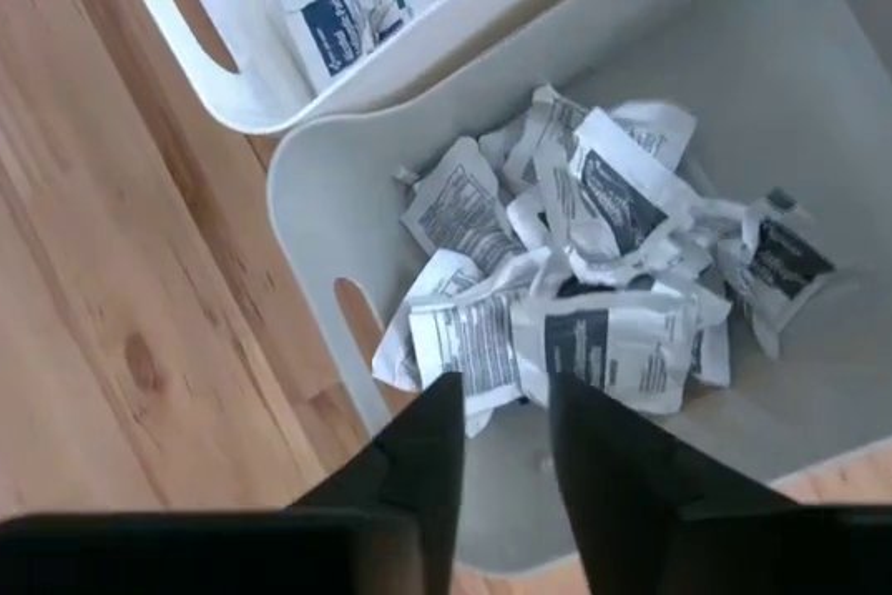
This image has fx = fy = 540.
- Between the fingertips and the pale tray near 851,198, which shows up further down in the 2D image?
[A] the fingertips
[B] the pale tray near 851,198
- [A] the fingertips
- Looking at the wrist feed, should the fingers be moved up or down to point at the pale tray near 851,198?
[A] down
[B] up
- [B] up
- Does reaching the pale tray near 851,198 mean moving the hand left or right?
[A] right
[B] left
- [A] right
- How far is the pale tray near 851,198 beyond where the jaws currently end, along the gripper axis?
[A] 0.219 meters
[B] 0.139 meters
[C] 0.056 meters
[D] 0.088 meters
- [D] 0.088 meters
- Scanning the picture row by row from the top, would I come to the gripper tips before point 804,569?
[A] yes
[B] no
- [A] yes
